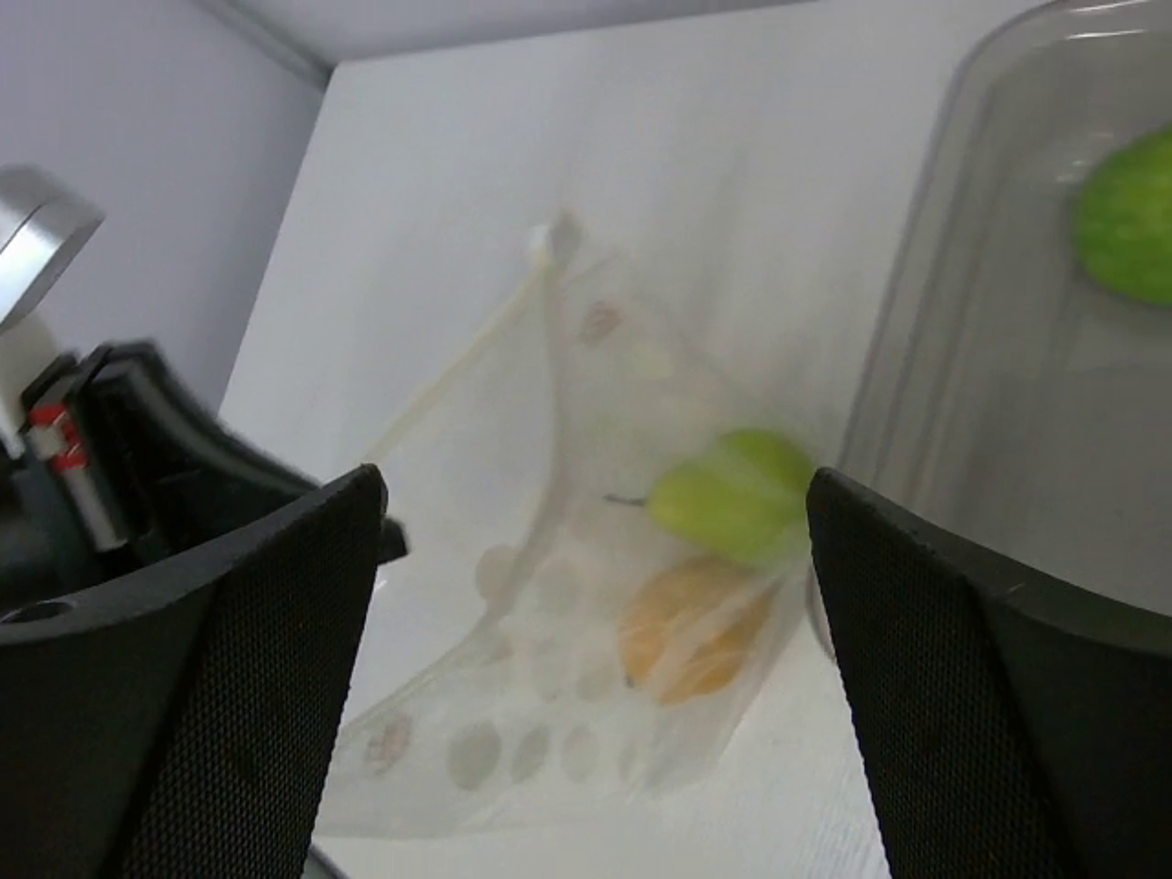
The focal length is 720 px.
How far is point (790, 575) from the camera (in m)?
0.413
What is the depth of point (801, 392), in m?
0.443
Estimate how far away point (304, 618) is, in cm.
10.0
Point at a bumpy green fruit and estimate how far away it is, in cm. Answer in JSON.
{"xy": [1125, 202], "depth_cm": 34.1}
